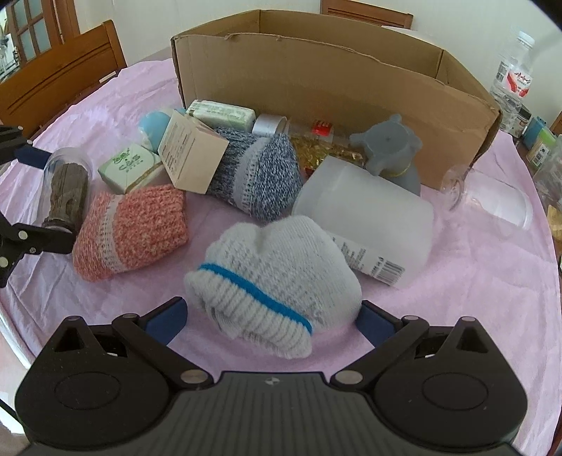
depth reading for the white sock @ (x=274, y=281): 11.9 centimetres
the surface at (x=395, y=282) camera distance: 14.3 centimetres
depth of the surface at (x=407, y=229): 13.6 centimetres
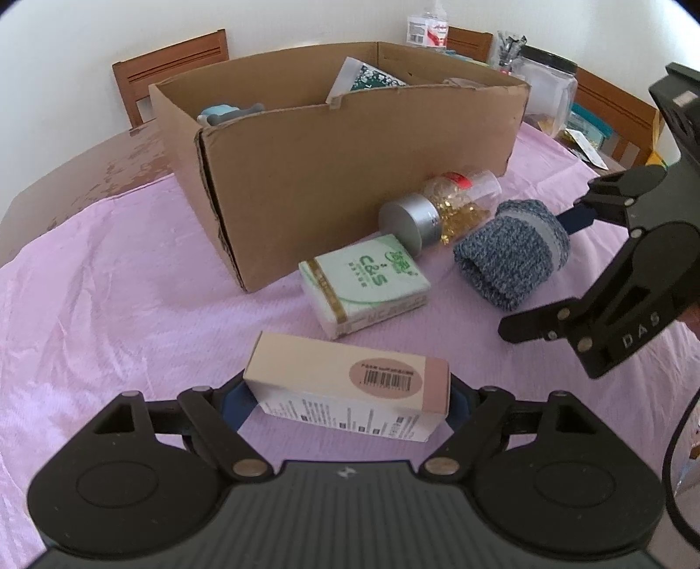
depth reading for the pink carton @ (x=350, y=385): 11.5 centimetres
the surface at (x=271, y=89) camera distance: 30.4 centimetres
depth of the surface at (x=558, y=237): 17.9 centimetres
